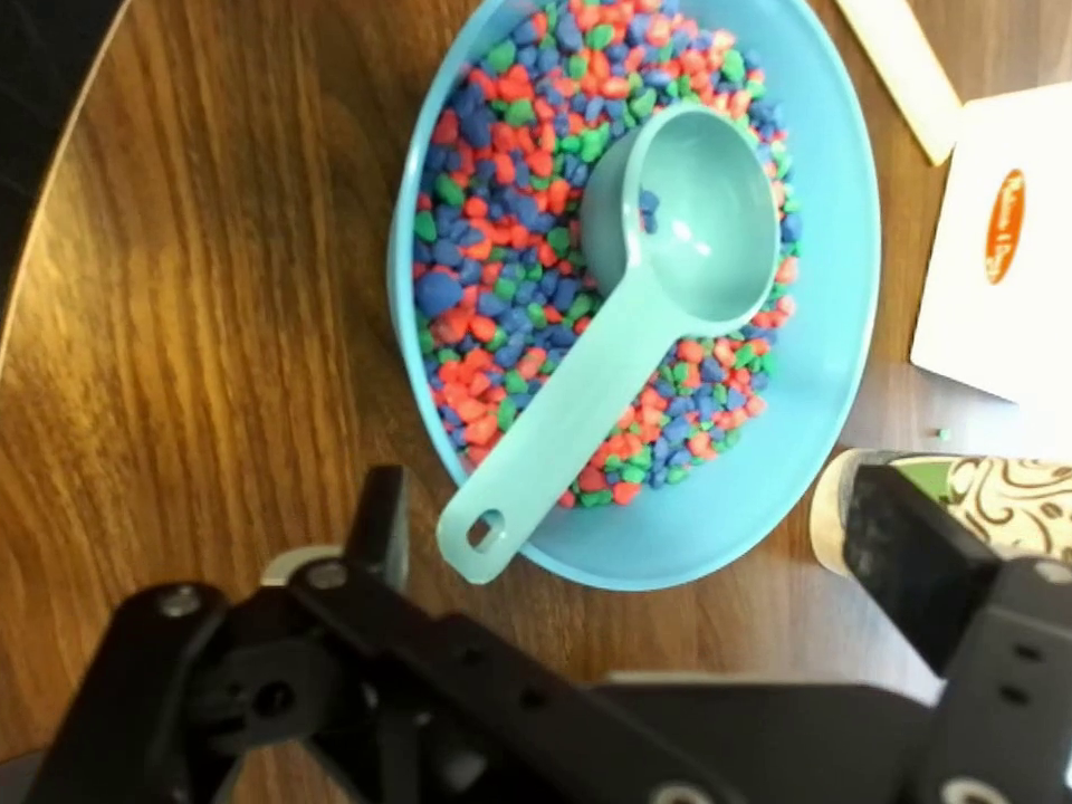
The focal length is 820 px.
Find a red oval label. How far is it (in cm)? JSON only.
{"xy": [1005, 227], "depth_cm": 37.6}
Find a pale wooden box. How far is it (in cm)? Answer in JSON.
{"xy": [968, 325], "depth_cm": 38.3}
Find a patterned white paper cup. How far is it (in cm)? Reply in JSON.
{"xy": [1041, 504], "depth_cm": 29.7}
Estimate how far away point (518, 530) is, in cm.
18.8
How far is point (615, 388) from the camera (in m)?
0.200
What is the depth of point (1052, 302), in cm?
35.7
